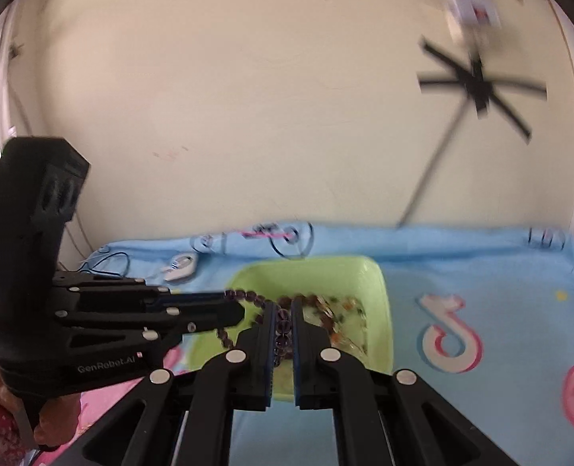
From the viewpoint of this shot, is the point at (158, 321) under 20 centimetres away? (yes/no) Yes
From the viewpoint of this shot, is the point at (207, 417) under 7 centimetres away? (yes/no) Yes
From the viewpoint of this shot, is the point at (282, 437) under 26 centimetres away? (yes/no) Yes
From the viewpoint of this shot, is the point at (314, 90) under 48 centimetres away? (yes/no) Yes
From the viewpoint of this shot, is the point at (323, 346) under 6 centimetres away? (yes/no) No
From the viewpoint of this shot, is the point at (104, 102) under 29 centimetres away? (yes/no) No
